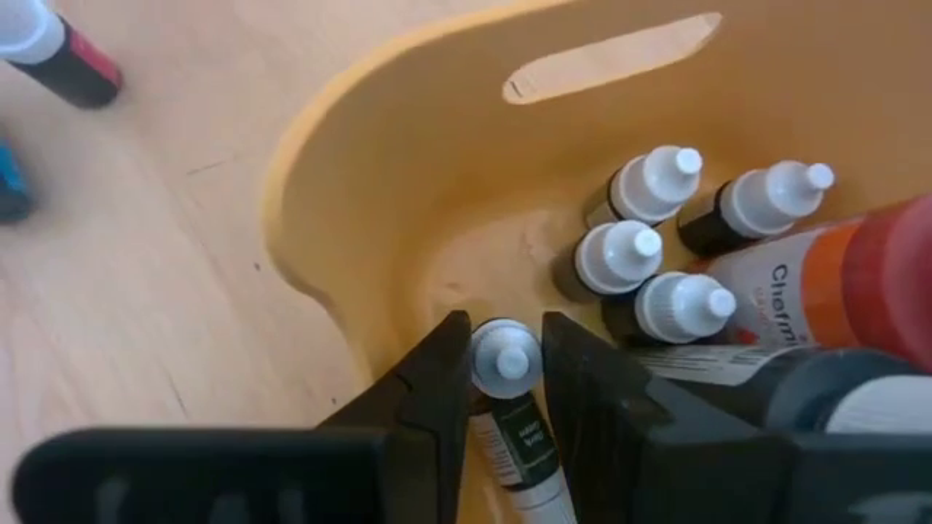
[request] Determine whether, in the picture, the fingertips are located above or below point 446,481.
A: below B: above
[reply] B
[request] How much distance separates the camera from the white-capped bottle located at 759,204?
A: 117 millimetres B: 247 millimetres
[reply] A
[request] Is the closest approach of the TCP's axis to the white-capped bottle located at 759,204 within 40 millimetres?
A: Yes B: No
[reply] B
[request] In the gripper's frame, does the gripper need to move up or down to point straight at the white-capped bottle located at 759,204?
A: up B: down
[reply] A
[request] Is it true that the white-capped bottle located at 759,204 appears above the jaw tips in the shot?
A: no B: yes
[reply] B
